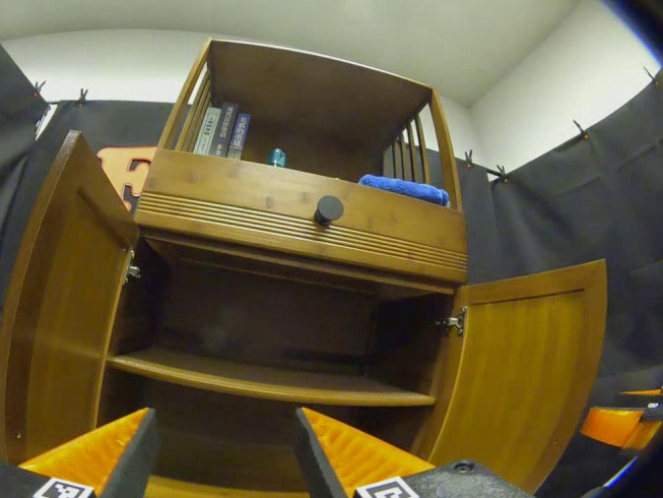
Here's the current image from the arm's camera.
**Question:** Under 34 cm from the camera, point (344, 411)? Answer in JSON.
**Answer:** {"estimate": false}

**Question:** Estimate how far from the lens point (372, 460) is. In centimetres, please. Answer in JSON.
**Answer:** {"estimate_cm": 9.3}

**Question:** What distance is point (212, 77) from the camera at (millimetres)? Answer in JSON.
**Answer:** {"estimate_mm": 714}

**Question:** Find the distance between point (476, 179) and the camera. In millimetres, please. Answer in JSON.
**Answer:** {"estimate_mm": 1342}

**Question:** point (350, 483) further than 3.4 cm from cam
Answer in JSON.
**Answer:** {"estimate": true}

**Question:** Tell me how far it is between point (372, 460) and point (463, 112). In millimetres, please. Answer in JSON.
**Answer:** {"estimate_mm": 2626}

